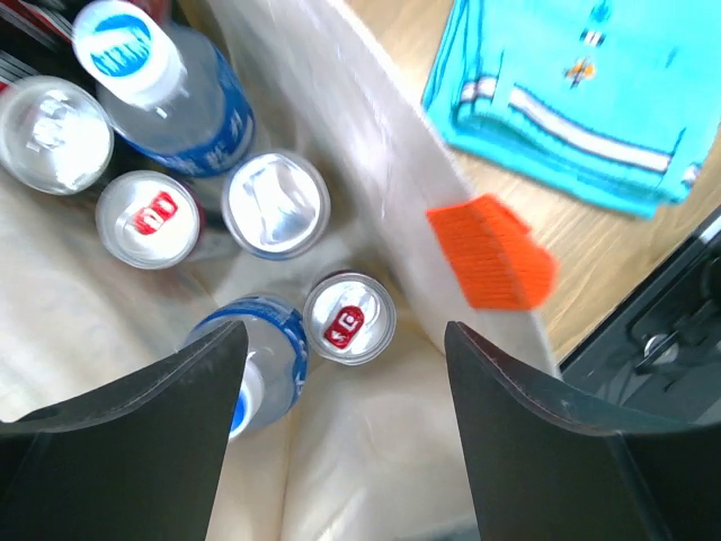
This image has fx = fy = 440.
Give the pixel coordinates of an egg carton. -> No egg carton in view, so I can't say.
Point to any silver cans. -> <349, 319>
